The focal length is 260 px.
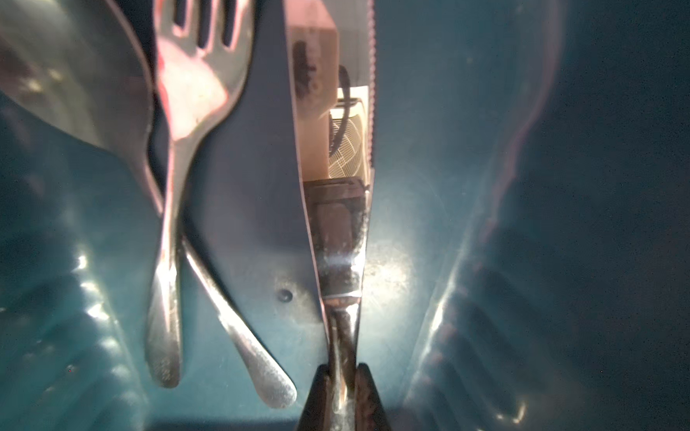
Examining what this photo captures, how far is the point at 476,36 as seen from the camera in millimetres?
70

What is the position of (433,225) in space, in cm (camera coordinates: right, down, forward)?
(3.1, 0.4, 9.2)

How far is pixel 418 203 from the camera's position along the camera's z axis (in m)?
0.088

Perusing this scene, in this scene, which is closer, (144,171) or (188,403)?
(144,171)

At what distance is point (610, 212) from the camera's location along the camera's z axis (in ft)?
0.183

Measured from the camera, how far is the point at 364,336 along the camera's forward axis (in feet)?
0.364

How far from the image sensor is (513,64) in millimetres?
73

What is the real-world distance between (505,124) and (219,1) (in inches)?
3.16

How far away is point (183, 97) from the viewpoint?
0.223ft

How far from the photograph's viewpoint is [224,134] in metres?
0.074

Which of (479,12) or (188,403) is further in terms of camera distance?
(188,403)

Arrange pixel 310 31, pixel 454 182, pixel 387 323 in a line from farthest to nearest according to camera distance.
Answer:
pixel 387 323
pixel 454 182
pixel 310 31

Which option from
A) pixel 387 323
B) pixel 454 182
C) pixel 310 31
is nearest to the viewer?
pixel 310 31

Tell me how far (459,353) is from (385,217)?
0.197 feet

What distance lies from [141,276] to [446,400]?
126 millimetres

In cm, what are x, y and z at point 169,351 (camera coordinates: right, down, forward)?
(-7.0, 5.1, 10.2)

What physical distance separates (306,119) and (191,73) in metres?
0.029

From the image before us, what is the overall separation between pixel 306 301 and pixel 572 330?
0.080 meters

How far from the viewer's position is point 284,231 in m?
0.088

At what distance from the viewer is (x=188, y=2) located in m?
0.061

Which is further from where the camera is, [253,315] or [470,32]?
[253,315]

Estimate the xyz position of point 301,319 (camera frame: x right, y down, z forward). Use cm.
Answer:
(-1.8, 4.0, 10.4)
